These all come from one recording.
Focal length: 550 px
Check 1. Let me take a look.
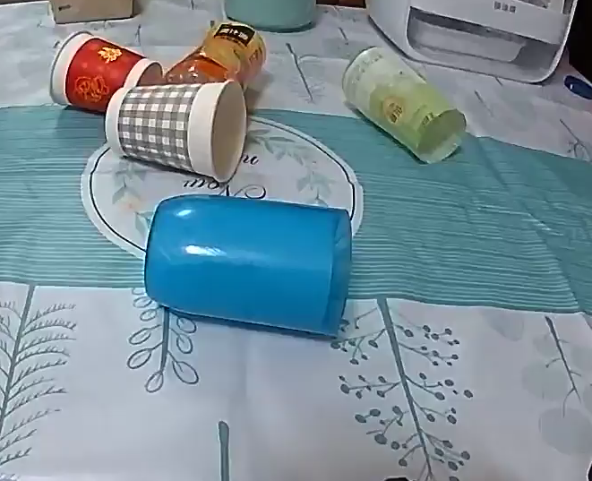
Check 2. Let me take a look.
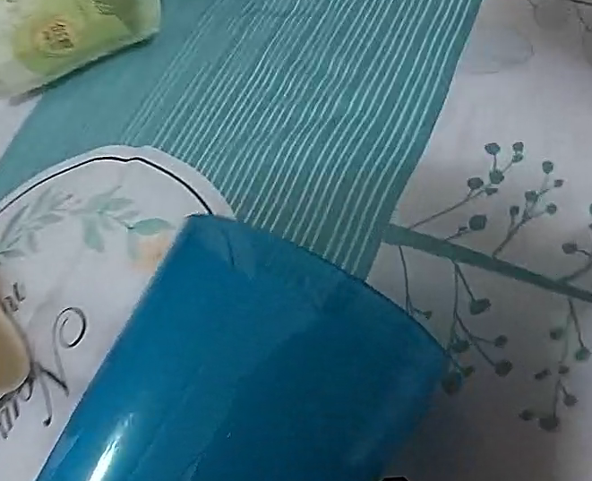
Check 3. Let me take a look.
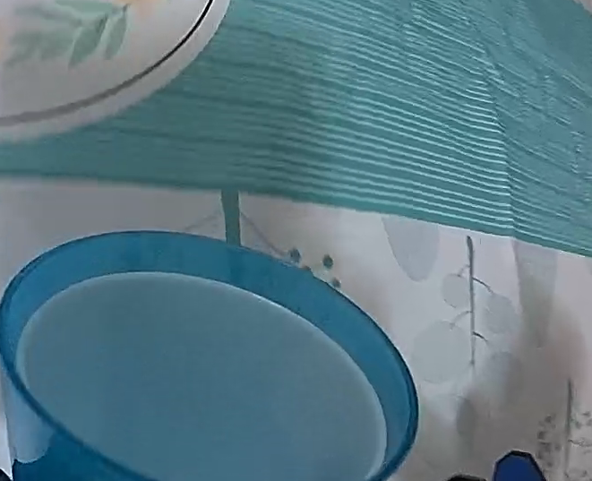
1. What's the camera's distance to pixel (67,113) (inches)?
~6 in
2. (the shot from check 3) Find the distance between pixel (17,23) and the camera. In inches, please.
~6 in
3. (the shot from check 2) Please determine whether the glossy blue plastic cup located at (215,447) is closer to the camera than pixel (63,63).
Yes
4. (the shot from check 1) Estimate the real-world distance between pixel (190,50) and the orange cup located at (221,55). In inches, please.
~7 in
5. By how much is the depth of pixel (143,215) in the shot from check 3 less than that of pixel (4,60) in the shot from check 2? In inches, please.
3 in
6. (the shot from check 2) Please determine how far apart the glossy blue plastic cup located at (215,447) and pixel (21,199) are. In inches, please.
~8 in
